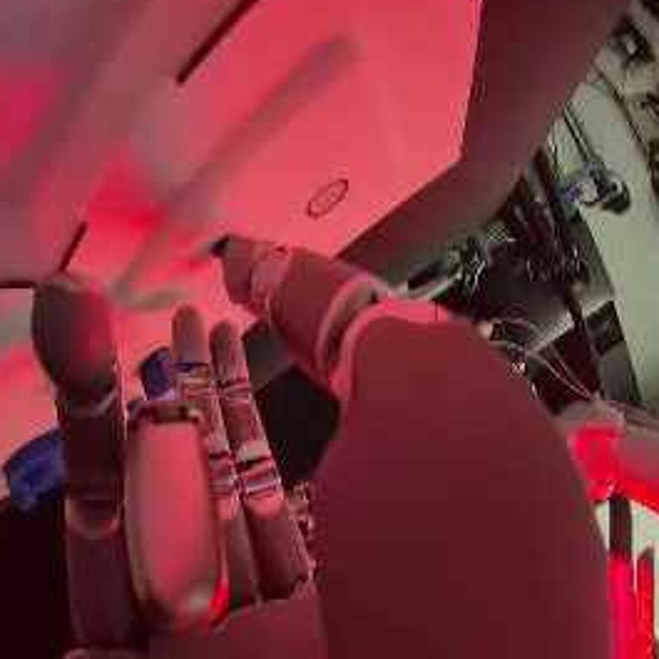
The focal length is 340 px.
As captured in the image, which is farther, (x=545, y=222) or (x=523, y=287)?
(x=523, y=287)

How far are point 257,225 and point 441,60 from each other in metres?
0.093

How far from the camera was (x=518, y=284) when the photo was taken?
1260mm

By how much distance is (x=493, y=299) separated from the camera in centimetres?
132.8

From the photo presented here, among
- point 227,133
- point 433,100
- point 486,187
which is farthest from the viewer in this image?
point 486,187

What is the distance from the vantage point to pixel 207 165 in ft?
0.317

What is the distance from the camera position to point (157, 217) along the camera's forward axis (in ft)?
0.326

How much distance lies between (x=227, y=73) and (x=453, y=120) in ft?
0.462

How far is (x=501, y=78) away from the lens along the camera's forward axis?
15.7cm

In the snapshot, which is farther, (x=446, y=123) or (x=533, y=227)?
(x=533, y=227)

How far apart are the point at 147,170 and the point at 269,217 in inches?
2.44

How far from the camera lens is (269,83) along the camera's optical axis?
8.6 centimetres

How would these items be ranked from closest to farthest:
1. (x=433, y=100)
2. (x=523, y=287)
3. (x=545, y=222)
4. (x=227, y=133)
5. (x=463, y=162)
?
(x=227, y=133), (x=433, y=100), (x=463, y=162), (x=545, y=222), (x=523, y=287)

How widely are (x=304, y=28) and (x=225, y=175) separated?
0.043 m

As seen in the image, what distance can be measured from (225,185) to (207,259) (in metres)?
0.038

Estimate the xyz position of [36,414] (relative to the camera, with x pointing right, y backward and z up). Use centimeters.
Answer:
(-15.9, -13.8, -3.0)

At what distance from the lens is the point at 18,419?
12.7 cm

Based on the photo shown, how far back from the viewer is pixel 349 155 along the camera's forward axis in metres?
0.142

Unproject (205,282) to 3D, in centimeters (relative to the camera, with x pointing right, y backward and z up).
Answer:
(-5.7, -15.1, 1.9)

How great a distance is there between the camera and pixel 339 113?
114mm

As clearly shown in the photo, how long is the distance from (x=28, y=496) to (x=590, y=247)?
1.642 meters

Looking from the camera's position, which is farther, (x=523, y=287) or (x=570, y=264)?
(x=523, y=287)

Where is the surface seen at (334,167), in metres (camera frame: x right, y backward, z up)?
(0.002, -0.142, 0.056)
